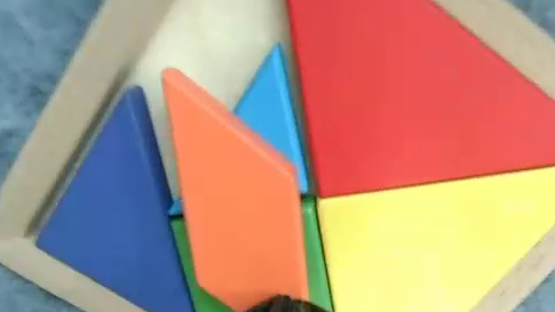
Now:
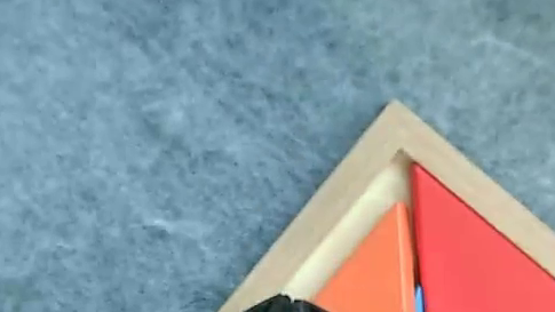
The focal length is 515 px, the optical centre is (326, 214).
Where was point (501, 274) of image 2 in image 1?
[401, 28]
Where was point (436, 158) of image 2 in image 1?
out of view
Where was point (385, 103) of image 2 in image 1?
out of view
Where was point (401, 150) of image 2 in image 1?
out of view
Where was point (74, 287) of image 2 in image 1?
out of view
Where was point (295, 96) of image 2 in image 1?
out of view
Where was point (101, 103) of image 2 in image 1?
out of view
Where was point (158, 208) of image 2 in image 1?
out of view
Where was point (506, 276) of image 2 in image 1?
[407, 29]
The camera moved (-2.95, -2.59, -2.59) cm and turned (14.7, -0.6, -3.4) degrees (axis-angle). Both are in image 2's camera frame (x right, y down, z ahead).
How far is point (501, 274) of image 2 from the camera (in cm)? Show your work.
In image 1: (401, 28)
Lens distortion: small
Corrected for the turn = (401, 28) rotated by (-14.7, 0.6, 3.4) degrees = (409, 172)
Shift in y = 172 - 274 = -102 px
Pixels from centre = 172 - 214 = -42 px
Depth = (focal length × move down - pixels from centre × move ahead) / shift = (515 × (-2.59) - (-42) × (-2.59)) / (-102) = (-1333.85 - 108.78) / (-102) = -1442.63 / (-102) = 14.1 cm
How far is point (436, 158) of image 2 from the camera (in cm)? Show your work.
In image 1: out of view, so can't triangulate
Estimated depth ≈ 13.9 cm
